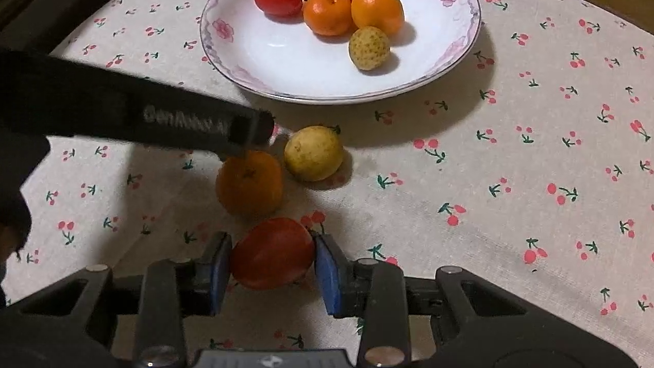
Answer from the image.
In a right-to-left scan of the image, is the flowered white plate at column 464, row 33 met after or before the midpoint?
A: after B: before
-> B
With pixel rows counted downward from the top edge, which has the smaller row number, the orange at column 250, row 182 or the red tomato at column 271, row 253?
A: the red tomato B: the orange
-> B
